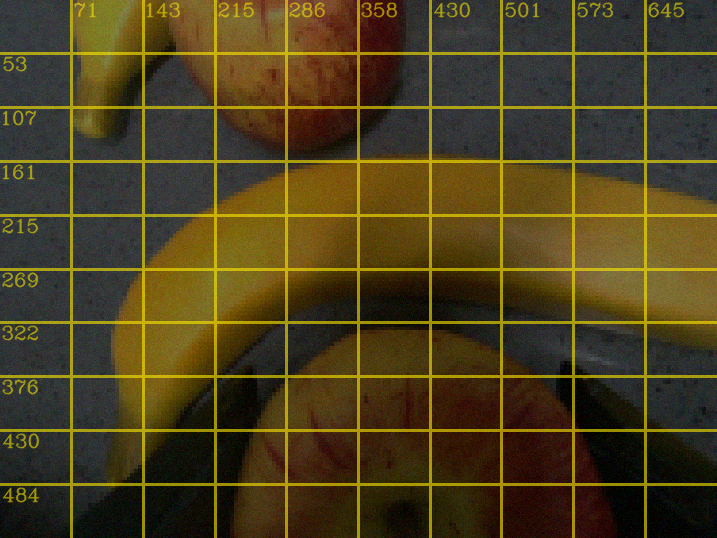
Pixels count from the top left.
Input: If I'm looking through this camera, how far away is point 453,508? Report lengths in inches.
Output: 2.6 inches
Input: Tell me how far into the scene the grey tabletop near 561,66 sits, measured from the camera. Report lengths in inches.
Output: 6.1 inches
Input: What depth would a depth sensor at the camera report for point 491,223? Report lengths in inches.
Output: 4.2 inches
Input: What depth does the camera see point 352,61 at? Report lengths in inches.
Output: 4.8 inches
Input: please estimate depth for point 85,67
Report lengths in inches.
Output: 7.2 inches
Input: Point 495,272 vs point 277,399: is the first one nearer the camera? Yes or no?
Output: No
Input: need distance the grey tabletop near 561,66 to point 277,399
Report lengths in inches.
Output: 5.9 inches
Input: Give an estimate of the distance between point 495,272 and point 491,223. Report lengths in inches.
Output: 0.5 inches
